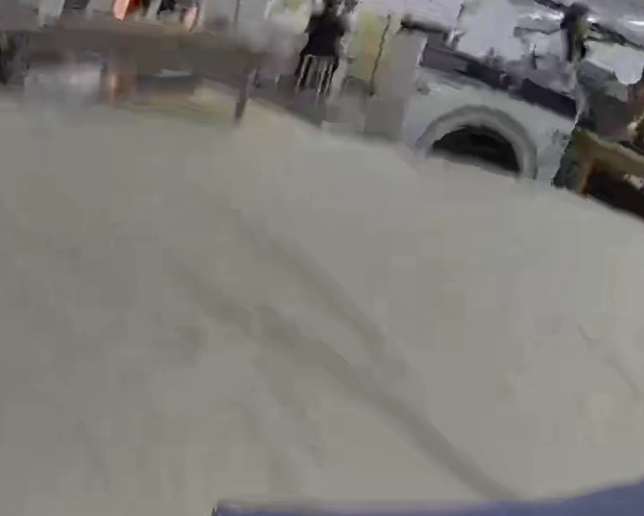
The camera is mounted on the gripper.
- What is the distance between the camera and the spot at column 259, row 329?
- The camera is 332 millimetres from the spot at column 259, row 329.
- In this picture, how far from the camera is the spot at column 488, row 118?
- That's 1399 millimetres.
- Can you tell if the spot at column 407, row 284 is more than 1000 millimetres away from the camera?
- No.
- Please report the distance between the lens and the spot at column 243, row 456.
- Around 230 millimetres.
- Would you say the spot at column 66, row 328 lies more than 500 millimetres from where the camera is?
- No.
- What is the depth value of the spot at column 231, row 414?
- 255 millimetres, roughly.
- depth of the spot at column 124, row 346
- Its depth is about 280 millimetres.
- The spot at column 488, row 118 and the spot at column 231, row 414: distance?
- roughly 1384 millimetres
